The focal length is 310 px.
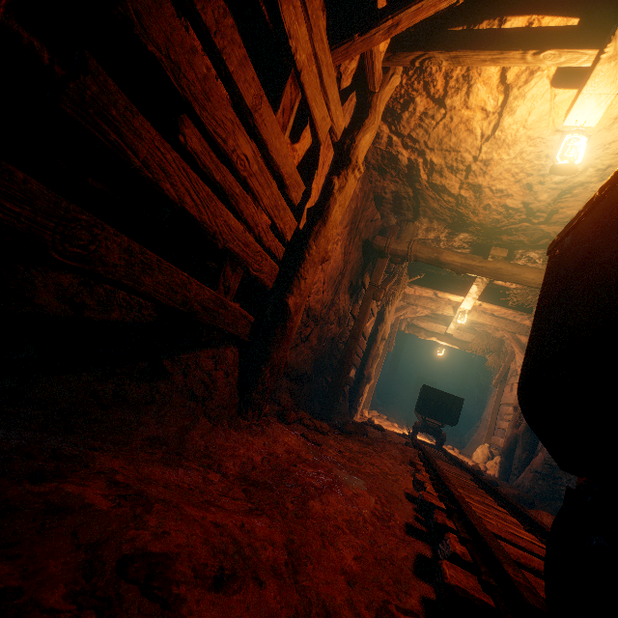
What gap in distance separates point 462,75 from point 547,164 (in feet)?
5.65

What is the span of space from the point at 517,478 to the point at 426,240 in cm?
582

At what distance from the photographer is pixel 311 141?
332 cm

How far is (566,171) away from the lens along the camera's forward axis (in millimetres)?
3168

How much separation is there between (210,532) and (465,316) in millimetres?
9116

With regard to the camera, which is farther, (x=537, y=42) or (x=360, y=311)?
(x=360, y=311)

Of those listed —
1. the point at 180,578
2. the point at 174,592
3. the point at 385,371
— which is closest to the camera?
the point at 174,592

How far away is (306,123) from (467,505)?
11.3 ft

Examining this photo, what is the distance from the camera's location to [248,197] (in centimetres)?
229

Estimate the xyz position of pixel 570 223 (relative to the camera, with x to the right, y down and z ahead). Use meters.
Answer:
(1.06, -0.35, 1.26)

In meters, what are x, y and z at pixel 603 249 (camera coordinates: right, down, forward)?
(0.89, -0.18, 0.93)

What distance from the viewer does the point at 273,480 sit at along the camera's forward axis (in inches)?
84.1

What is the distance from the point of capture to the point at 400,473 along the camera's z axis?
3.62 meters

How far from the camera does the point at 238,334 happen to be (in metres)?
2.66

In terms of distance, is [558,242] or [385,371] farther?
[385,371]

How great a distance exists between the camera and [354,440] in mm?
4500

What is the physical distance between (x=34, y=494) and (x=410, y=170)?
19.0 feet

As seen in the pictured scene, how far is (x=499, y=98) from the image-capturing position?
364 centimetres

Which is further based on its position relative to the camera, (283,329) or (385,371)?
(385,371)

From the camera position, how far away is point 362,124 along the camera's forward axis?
11.0 ft

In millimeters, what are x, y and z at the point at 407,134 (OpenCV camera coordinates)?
(1485, -2615, 4637)

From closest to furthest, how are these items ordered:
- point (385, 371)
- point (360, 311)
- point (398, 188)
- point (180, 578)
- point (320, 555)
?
point (180, 578) → point (320, 555) → point (398, 188) → point (360, 311) → point (385, 371)

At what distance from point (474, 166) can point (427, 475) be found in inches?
167
